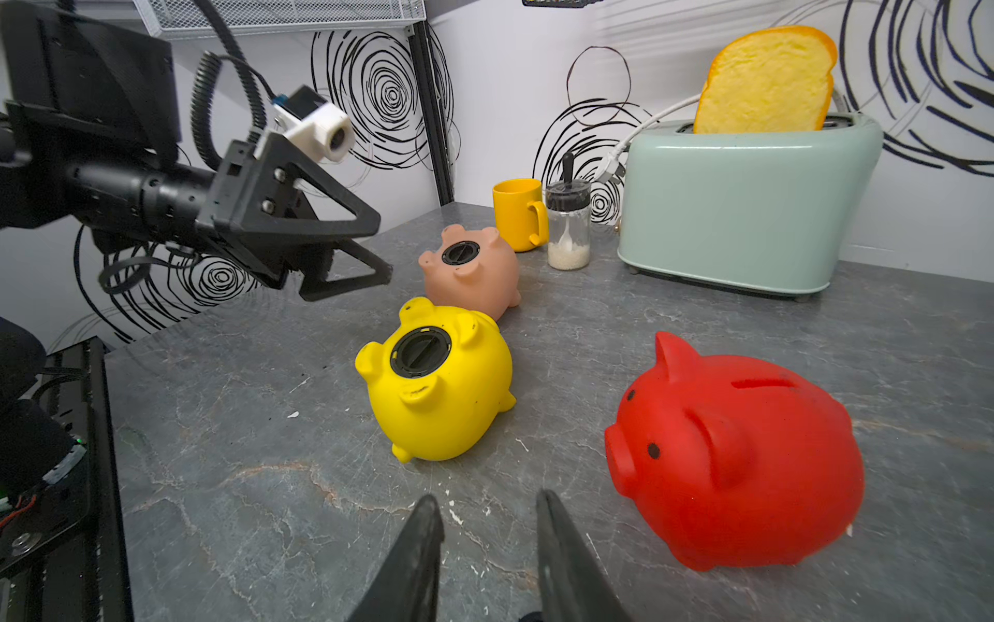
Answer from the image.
Sideways distance, fingertips to the yellow piggy bank located at <436, 374>? Should be 3.4 cm left.
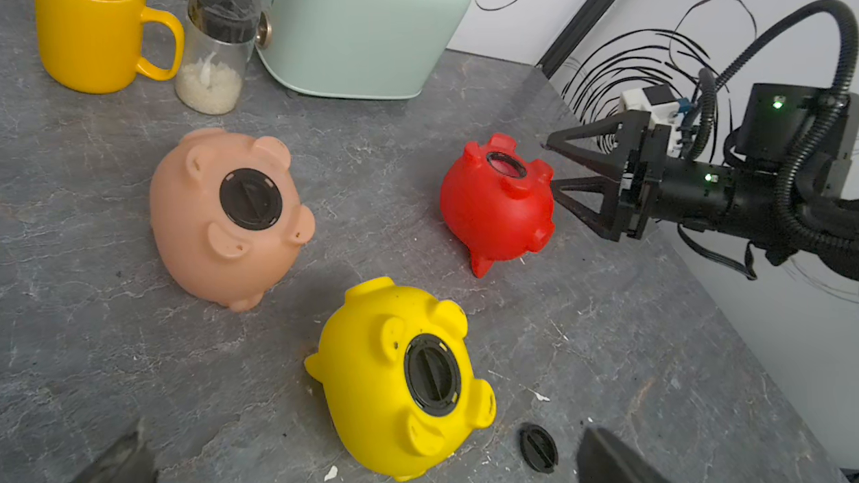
Sideways distance, fingertips to the yellow piggy bank located at <392, 369>? Should be 1.8 cm right.
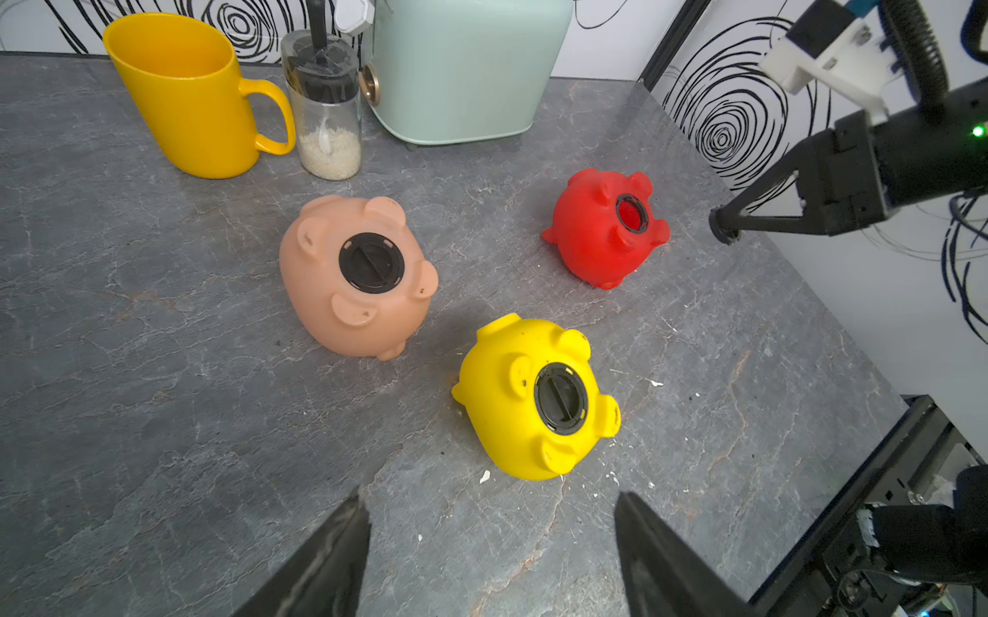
Sideways distance, fingertips to the yellow piggy bank located at <526, 391>? Should be 2.3 cm right.
